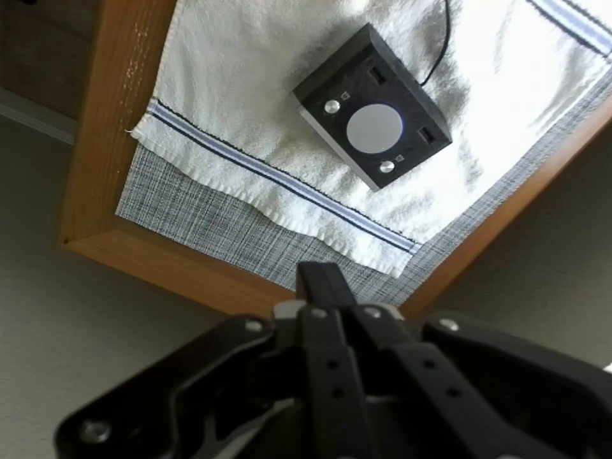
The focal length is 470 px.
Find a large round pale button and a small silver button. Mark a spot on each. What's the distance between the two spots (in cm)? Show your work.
Large round pale button: at (375, 128), depth ≈ 34.0 cm
Small silver button: at (332, 106), depth ≈ 33.8 cm
Gap across the image ≈ 3.5 cm
Depth gap = 34.0 - 33.8 = 0.2 cm
Total distance = √(gap across the image² + depth gap²) = √(3.5² + 0.2²) = 3.5 cm
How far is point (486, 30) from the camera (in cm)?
34.8
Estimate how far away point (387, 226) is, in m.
0.468
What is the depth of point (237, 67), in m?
0.394
